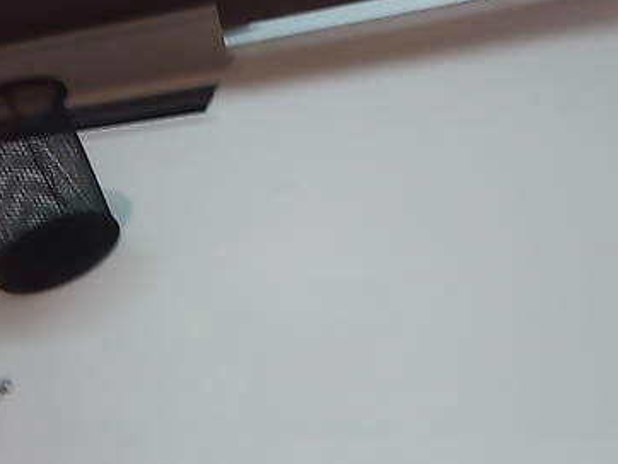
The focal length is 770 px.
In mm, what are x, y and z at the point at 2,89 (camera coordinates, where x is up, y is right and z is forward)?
(89, -190, 477)

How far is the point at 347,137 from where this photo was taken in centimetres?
53.0

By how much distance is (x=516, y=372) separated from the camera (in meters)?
0.32

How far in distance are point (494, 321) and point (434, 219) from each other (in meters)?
0.09

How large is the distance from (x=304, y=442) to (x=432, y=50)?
39.2cm

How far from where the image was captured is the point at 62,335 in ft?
1.37

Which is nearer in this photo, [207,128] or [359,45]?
[207,128]

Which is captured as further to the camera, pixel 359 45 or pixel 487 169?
pixel 359 45

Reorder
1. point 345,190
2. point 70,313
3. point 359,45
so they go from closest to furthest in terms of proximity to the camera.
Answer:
1. point 70,313
2. point 345,190
3. point 359,45

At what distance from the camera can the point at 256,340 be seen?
1.234 ft

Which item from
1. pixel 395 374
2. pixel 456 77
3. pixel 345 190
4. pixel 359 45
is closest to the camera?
pixel 395 374

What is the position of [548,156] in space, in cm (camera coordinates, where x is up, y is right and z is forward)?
(4.4, 13.7, 45.3)

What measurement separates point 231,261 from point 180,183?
11.7 centimetres

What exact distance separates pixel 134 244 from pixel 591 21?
37.9 centimetres

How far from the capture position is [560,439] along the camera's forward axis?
0.958ft

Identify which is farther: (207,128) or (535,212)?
(207,128)

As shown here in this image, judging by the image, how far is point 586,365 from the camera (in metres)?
0.32

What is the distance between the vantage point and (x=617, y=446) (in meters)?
0.28

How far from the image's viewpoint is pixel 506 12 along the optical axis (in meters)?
0.65

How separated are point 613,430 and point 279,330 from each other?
0.514 ft

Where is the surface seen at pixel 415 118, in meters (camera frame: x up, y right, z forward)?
(0.077, 0.072, 0.531)

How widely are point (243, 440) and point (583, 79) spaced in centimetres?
34.0

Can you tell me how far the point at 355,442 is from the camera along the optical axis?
0.31m
